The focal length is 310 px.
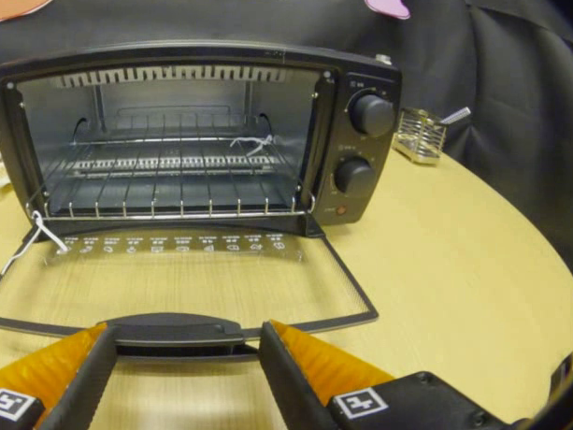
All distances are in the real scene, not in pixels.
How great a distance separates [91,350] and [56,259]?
6.92 inches

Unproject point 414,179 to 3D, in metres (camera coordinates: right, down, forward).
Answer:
(0.220, -0.064, 0.481)

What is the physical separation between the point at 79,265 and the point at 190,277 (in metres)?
0.103

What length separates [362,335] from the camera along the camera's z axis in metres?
0.215

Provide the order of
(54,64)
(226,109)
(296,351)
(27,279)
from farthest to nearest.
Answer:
(226,109) > (27,279) > (54,64) > (296,351)

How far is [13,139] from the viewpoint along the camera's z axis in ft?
0.529

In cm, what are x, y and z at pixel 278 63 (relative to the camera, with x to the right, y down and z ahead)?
(0.2, -12.1, 19.2)

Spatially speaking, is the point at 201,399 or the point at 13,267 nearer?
the point at 201,399

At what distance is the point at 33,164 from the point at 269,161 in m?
0.236

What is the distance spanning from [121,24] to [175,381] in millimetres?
713

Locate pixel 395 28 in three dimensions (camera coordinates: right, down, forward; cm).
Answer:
(36.8, -58.0, 67.1)

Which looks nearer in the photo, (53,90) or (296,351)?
(296,351)

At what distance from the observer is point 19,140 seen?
0.166 meters

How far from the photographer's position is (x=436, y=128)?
1.723 feet

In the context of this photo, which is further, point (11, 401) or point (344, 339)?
point (344, 339)

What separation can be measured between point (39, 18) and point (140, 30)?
0.250 meters

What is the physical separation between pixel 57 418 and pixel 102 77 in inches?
9.02

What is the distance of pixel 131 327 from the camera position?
0.466 ft

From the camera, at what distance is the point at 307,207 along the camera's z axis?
28.0cm

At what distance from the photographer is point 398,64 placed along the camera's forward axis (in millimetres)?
735

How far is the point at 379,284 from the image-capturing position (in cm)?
26.7

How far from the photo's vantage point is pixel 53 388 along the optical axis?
63 mm

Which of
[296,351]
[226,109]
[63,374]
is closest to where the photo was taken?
[63,374]
